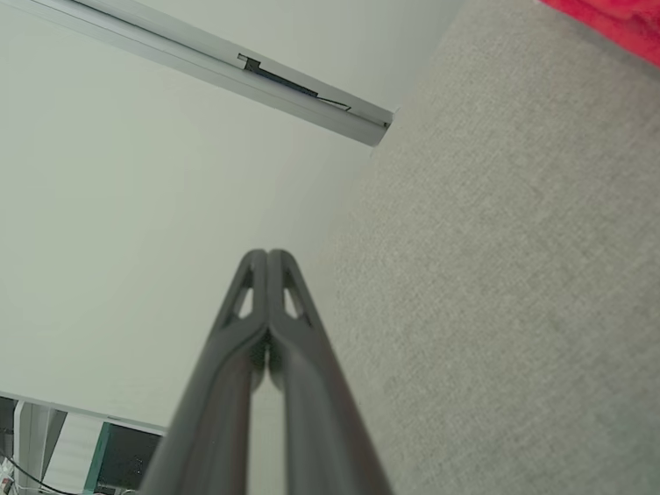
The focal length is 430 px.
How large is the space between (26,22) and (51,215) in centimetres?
33.5

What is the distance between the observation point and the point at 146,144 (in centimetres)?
66.6

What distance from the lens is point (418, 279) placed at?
26.4 centimetres

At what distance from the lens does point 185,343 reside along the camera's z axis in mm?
978

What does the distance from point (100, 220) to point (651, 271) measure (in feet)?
2.616

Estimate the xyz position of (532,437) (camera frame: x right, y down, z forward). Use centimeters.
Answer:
(7.6, 7.2, 17.4)

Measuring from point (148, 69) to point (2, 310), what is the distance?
661 mm

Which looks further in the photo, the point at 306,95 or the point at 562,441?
the point at 306,95

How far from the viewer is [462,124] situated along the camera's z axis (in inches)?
11.03

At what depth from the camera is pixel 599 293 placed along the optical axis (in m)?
0.167

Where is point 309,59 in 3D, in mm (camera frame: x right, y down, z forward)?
(-30, -277, 620)

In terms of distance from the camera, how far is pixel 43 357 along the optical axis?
96.2 cm

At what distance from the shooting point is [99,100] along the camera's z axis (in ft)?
2.013

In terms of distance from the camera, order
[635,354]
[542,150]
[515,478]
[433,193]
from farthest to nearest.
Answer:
1. [433,193]
2. [542,150]
3. [515,478]
4. [635,354]

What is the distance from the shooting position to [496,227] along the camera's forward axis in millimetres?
222

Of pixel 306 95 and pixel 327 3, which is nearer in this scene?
pixel 327 3

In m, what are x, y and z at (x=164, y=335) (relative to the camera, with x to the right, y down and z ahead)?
(-0.383, 0.201, 0.954)

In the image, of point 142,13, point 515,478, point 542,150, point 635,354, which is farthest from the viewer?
point 142,13

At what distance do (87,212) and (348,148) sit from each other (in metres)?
0.484

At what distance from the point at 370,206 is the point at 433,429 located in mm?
198

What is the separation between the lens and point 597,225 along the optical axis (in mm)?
175

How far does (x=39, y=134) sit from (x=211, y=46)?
322 millimetres

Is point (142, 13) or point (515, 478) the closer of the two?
point (515, 478)
